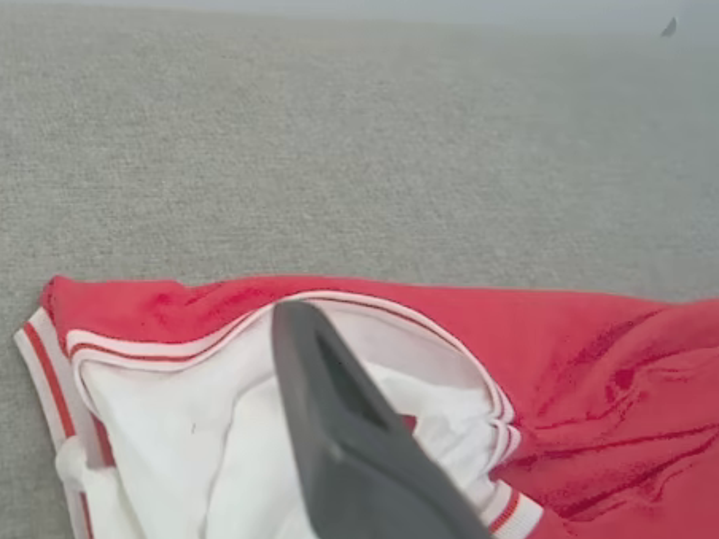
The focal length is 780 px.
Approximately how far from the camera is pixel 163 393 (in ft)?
0.818

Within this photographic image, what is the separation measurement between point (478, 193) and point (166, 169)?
15.0 cm

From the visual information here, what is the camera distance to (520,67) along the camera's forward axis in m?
0.497

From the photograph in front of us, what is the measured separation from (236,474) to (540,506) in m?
0.110

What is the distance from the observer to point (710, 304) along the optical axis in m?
0.379

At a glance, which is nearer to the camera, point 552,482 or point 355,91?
point 552,482

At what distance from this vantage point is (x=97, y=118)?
1.127 feet

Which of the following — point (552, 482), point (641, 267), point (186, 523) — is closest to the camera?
point (186, 523)

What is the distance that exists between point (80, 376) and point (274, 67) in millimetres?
229

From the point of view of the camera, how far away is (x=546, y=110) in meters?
0.470

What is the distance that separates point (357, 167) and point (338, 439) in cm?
30.1

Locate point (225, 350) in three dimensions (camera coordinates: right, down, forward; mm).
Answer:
(-44, 28, 264)

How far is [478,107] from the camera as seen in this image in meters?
0.450

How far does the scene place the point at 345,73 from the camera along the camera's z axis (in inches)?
17.09

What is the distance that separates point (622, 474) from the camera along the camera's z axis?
12.50 inches

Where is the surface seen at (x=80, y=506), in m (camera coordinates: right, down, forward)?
(-0.085, 0.075, 0.237)

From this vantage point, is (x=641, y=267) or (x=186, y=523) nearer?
(x=186, y=523)

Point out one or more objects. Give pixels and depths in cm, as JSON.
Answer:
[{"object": "garment", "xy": [707, 476], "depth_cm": 32.8}]
